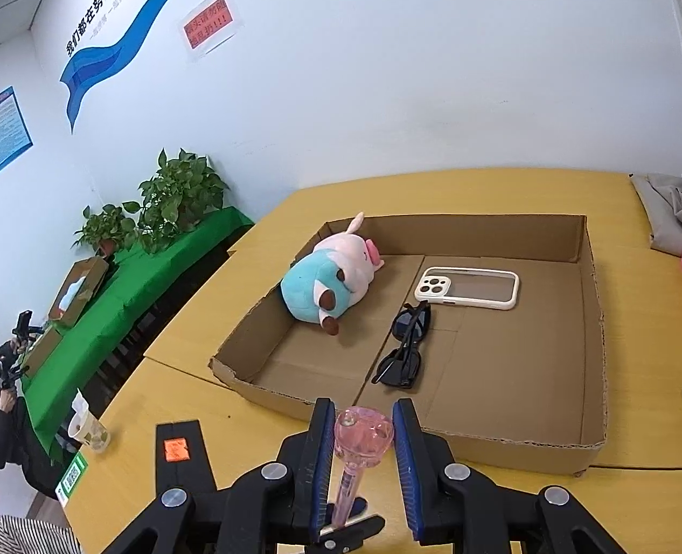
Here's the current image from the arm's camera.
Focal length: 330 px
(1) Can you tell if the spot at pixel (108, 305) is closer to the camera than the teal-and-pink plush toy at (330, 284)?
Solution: no
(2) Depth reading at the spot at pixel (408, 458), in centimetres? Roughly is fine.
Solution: 8 centimetres
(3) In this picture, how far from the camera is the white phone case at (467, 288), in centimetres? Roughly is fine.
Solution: 46 centimetres
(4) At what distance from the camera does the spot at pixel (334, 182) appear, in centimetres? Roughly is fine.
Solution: 112 centimetres
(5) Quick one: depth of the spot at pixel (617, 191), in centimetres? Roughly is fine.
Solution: 56 centimetres
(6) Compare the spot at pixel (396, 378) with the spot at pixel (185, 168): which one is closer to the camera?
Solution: the spot at pixel (396, 378)
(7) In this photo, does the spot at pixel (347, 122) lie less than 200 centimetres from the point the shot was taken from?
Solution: yes
